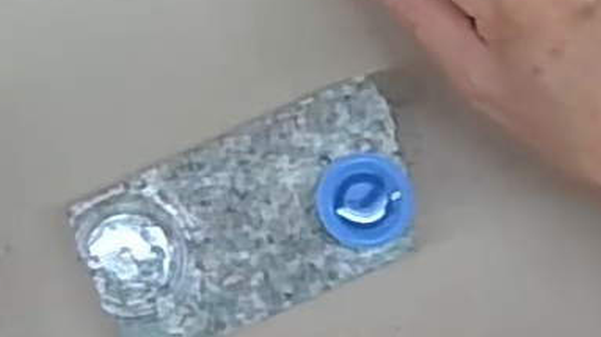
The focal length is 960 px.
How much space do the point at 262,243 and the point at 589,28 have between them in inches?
4.79

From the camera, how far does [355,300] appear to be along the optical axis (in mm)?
348

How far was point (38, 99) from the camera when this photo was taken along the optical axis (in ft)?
1.105

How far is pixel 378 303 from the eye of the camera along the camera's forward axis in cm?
34.8

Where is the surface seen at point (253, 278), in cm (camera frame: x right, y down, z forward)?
(-1.6, 3.6, 32.4)

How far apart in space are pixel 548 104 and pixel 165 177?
122 millimetres

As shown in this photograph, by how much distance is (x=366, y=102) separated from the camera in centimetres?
32.8

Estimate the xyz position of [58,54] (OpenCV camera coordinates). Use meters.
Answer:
(-0.087, -0.041, 0.338)

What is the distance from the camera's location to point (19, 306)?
336 mm

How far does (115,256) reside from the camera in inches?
12.60

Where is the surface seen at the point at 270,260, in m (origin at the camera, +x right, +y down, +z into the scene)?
(-0.010, 0.031, 0.325)

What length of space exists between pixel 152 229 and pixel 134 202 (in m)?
0.011

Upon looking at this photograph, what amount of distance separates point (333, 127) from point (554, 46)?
0.082 m

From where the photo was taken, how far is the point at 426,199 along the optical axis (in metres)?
0.352

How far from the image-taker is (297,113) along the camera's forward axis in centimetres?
32.6

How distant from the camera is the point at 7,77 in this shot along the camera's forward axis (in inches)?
13.15
